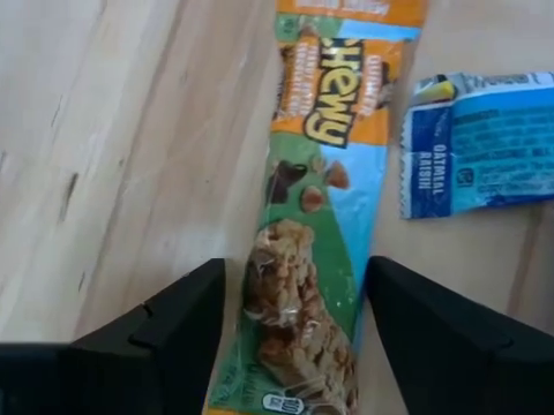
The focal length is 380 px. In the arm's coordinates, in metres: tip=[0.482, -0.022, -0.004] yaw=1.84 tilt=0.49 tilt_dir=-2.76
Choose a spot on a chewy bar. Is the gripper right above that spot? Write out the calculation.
Chewy bar: pixel (315, 231)
Spot straight below the gripper: (300, 276)
Offset right in the image ≈ 0.004 m
Offset up in the image ≈ 0.012 m
Image right, in the arm's axes = (cos(yaw), sin(yaw)) = (cos(1.84), sin(1.84)) = (-0.266, 0.964)
Image up, in the arm's axes = (-sin(yaw), cos(yaw)) = (-0.964, -0.266)
Move = offset right · image right + offset up · image up = 0.004 · (-0.266, 0.964) + 0.012 · (-0.964, -0.266) = (-0.013, 0.001) m
Goal = tip + move = (0.482, -0.022) + (-0.013, 0.001) = (0.469, -0.021) m
Length of the move = √((-0.013)² + 0.001²) = 0.013 m
Lined up (within 0.02 m)? 0.013 < 0.02, so yes
